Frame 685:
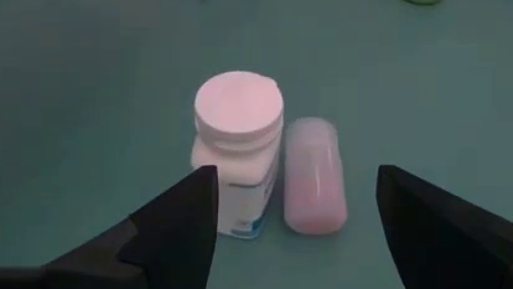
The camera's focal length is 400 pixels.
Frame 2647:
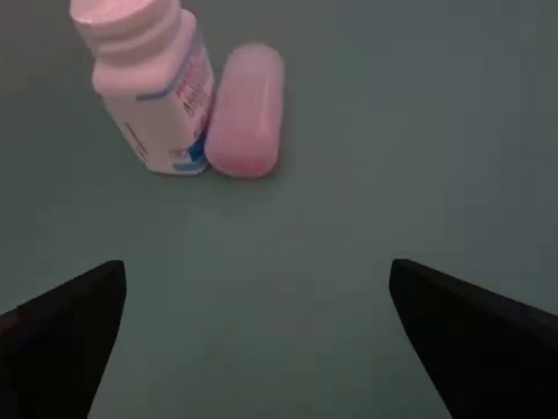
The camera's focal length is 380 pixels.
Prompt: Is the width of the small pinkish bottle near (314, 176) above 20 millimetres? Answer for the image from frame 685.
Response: Yes

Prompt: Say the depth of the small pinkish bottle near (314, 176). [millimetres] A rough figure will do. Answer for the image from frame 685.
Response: 210 millimetres or so.

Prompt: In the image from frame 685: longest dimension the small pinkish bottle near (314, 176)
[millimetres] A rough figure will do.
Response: My estimate is 67 millimetres.

